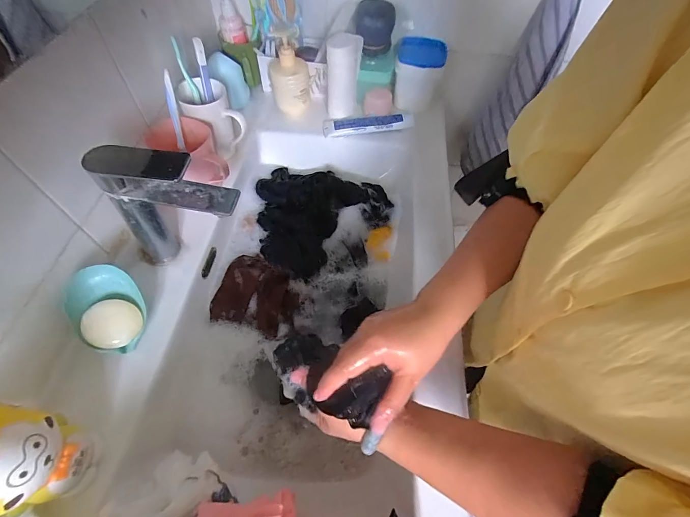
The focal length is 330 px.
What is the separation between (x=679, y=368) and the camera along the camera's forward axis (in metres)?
0.151

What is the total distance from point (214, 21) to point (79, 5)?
0.410 meters

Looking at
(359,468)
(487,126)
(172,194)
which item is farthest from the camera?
(487,126)

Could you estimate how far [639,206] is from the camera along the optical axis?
17.9 cm

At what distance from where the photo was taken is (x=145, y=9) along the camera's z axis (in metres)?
0.588

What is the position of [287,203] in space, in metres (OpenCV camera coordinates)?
(-0.110, -0.105, 0.625)

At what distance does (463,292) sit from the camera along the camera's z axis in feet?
1.049

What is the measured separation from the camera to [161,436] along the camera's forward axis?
1.303ft

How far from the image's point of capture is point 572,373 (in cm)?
20.5

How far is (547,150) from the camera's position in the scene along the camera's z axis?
0.857 feet

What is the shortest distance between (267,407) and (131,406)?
0.166 meters

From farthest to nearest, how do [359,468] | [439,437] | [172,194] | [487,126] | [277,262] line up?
1. [487,126]
2. [277,262]
3. [359,468]
4. [172,194]
5. [439,437]

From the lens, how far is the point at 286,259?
22.06 inches

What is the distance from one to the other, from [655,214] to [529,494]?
20.8 centimetres

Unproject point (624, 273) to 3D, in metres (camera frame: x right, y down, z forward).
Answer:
(0.155, 0.008, 0.182)

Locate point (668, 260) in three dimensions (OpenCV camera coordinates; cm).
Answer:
(16.6, 0.1, 16.8)

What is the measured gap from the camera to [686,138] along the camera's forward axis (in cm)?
16.0

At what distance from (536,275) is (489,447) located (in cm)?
15.2

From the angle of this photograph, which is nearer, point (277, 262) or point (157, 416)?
point (157, 416)

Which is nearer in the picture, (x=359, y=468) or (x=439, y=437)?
(x=439, y=437)

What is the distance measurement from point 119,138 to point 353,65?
0.418 m

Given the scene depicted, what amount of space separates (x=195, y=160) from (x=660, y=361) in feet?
1.749
